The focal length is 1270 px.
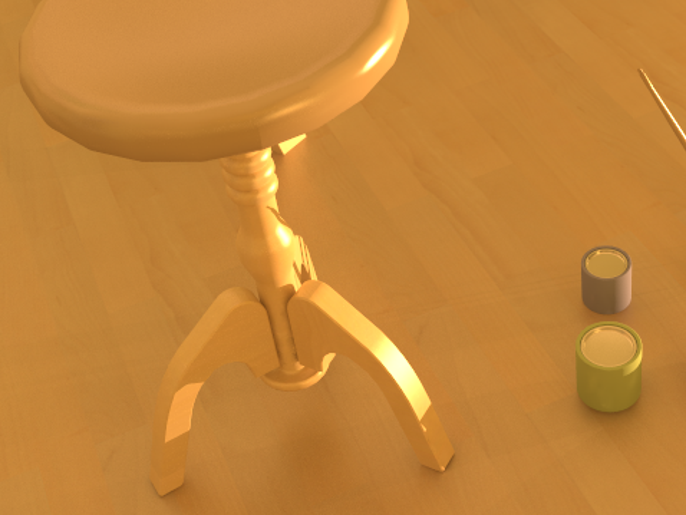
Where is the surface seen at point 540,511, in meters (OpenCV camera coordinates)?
(0.21, 0.26, 1.35)

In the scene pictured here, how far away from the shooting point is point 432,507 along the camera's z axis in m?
1.37

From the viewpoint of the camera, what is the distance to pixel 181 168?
186 cm

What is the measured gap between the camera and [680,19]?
1965 mm

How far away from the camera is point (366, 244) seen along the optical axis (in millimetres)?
1684

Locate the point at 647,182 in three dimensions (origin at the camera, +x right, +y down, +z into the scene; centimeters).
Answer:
(41, -10, 170)

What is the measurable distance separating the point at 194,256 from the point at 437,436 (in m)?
0.49

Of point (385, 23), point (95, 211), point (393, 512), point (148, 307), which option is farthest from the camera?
point (95, 211)

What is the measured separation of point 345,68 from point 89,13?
0.89 feet

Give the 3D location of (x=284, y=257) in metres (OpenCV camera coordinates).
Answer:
(-0.06, 0.00, 1.30)

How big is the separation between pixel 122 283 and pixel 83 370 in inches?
6.0

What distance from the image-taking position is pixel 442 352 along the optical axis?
5.01 feet

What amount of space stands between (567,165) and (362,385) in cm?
46

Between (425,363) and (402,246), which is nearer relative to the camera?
(425,363)

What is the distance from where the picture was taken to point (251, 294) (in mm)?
1350

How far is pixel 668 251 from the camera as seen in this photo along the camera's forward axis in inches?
62.8

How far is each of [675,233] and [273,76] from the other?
765mm

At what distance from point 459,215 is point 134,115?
2.50 ft

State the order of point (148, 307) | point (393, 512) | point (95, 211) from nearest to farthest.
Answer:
point (393, 512) < point (148, 307) < point (95, 211)

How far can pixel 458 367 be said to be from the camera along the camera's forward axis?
1.51 meters

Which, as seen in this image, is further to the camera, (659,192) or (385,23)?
(659,192)

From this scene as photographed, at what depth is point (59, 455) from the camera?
1495 millimetres

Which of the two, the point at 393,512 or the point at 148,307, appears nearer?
the point at 393,512
